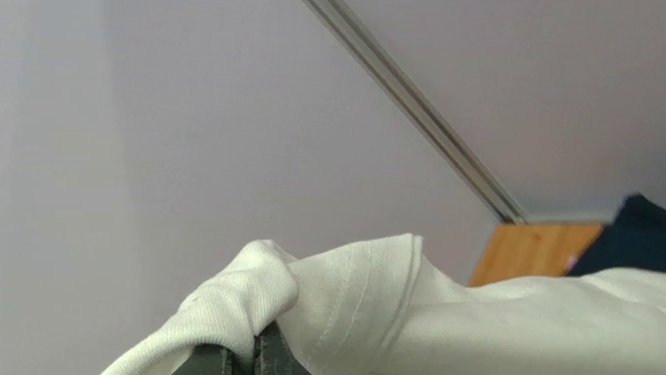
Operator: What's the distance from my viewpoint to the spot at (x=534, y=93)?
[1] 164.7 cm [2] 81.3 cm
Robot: [2] 81.3 cm
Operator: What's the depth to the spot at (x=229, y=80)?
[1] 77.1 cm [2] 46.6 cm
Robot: [1] 77.1 cm
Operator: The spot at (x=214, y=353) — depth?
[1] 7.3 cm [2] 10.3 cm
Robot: [2] 10.3 cm
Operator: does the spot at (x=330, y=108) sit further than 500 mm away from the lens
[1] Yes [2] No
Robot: [1] Yes
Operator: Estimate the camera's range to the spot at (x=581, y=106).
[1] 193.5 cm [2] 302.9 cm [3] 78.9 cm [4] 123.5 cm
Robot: [3] 78.9 cm
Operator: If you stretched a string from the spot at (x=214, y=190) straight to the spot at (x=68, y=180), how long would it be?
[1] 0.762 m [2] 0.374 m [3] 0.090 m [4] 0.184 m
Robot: [4] 0.184 m
